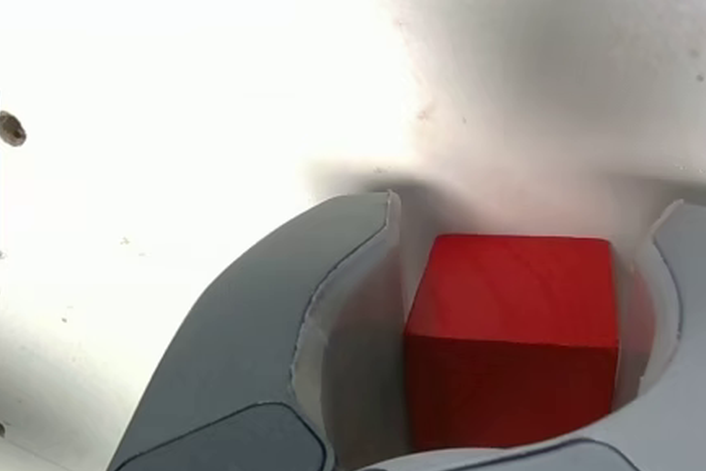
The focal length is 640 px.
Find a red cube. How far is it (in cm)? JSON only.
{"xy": [509, 338], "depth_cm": 12.0}
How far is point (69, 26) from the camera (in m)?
0.147
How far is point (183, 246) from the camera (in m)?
0.174
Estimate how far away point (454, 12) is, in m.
0.127
